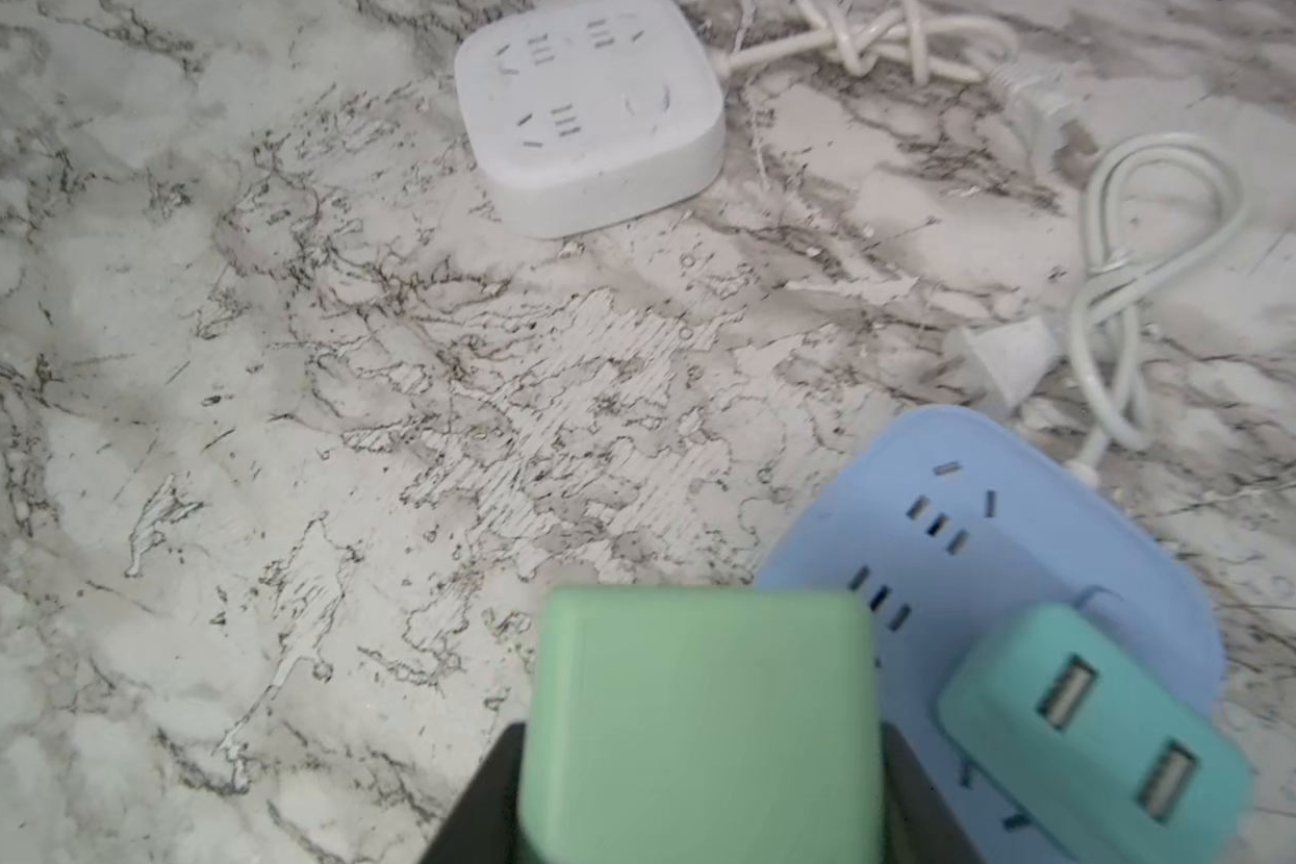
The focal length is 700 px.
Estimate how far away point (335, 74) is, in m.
0.35
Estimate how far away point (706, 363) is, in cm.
25.4
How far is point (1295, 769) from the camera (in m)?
0.18
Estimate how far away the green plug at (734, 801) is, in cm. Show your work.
Actual span ≈ 4.0 cm
Opposite edges: (516, 801), (883, 801)
Apparent span = 883 - 516 = 367 px
Depth = focal length · actual span / apparent span = 700 · 4.0 / 367 = 7.6 cm
